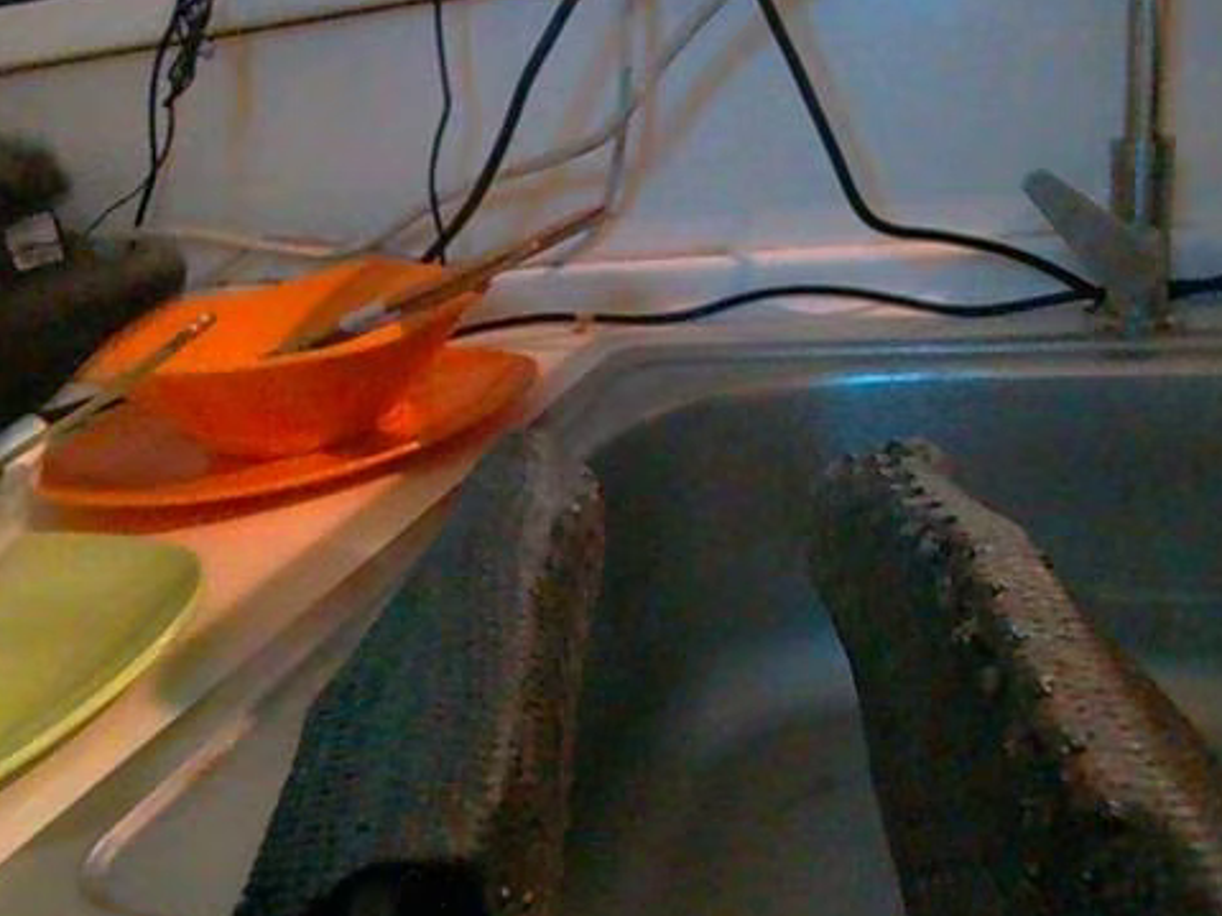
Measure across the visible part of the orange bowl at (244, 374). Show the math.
Actual span ≈ 13.3 cm
Endpoints: (132, 398), (449, 332)
Span in pixels = √((449 - 132)² + (398 - 332)²) = 324 px
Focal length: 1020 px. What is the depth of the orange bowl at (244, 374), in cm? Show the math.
Depth = focal length · actual span / span in pixels = 1020 · 13.3 / 324 = 41.9 cm
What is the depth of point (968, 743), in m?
0.069
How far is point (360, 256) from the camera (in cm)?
64.8
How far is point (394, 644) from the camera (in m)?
0.069
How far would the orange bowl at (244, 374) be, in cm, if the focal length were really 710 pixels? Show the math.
Depth = focal length · actual span / span in pixels = 710 · 13.3 / 324 = 29.1 cm
